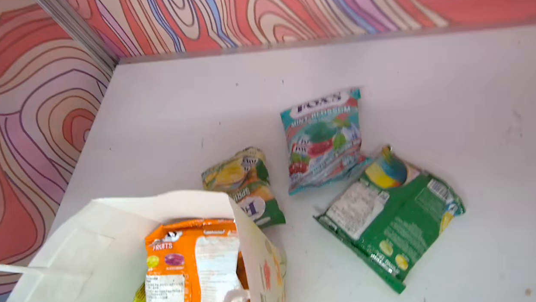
Operator: Compared with 170 mm, is the teal-red packet @ x=321, y=123 wider? Answer yes or no.
Robot: No
Operator: Express, in the camera's frame, the shift needed to bring the teal-red packet @ x=321, y=123 to the location of the green packet @ x=390, y=216: left/right, up/down, forward/back. Answer in mm. Roughly is fine.
Robot: Right 73 mm / down 128 mm / back 78 mm
